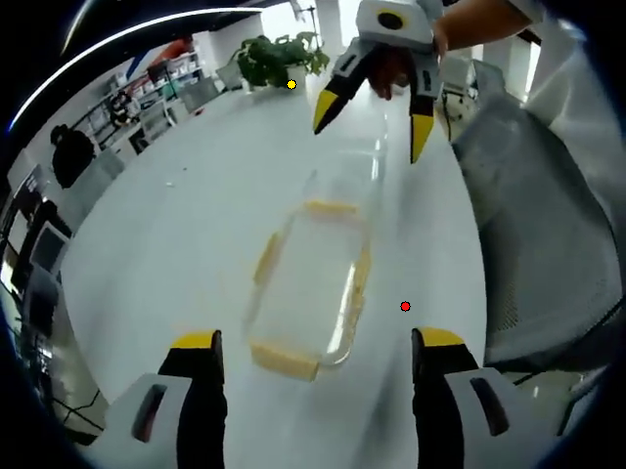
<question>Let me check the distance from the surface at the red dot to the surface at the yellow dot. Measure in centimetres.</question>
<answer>Looks like 80.9 cm.</answer>
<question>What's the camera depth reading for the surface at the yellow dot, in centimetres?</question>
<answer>The surface at the yellow dot sits about 63.6 cm away.</answer>
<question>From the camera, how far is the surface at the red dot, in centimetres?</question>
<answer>The camera is 18.7 cm from the surface at the red dot.</answer>
